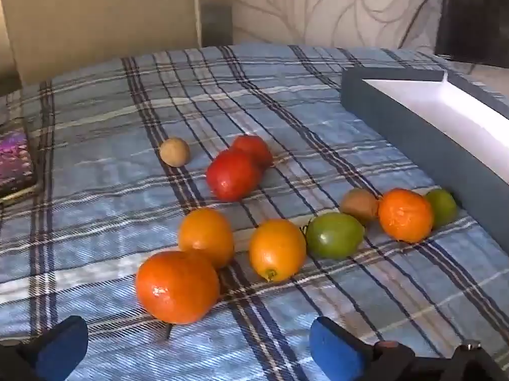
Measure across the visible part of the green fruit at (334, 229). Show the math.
True size ≈ 2.6 cm
Edges: (333, 258), (336, 212)
Size in pixels = √((336 − 333)² + (258 − 212)²) = 46 px
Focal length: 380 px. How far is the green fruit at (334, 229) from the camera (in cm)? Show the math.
Depth = focal length × true size ÷ size in pixels = 380 × 2.6 ÷ 46 = 21.5 cm
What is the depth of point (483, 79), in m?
0.762
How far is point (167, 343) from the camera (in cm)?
17.4
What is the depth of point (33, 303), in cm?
19.8
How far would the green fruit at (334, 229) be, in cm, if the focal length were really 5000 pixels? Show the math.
Depth = focal length × true size ÷ size in pixels = 5000 × 2.6 ÷ 46 = 282.6 cm
